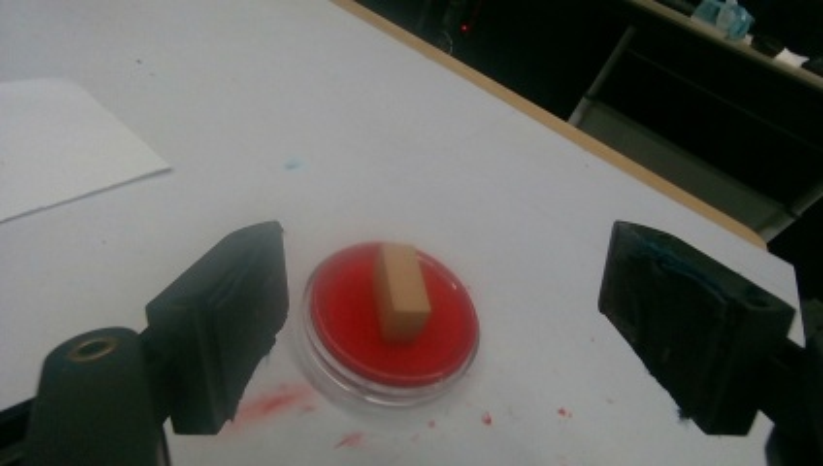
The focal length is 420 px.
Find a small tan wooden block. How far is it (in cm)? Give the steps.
Position in the image: (400, 296)
Edge pixels: (393, 244), (409, 340)
Span in pixels = sqrt((409 - 393)^2 + (340 - 244)^2) = 97 px
True span: about 4.0 cm
Depth = focal length * true span / span in pixels = 420 * 4.0 / 97 = 17.3 cm
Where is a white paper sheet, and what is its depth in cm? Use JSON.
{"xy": [72, 152], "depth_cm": 21.2}
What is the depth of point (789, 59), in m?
1.12
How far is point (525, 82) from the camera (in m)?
1.75
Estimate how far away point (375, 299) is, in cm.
18.2
